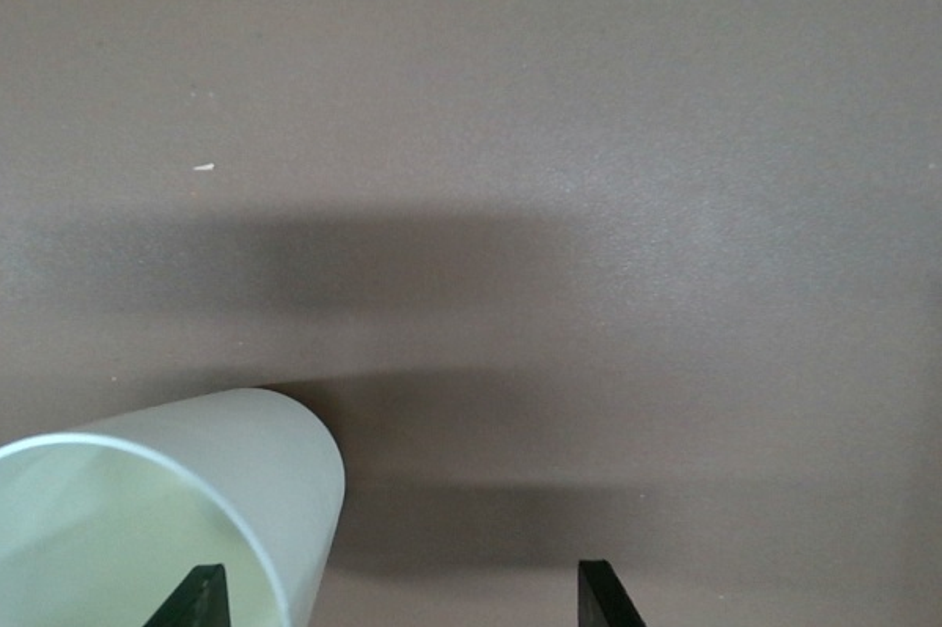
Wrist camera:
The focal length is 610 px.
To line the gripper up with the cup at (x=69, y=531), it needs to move 8.3 cm left.
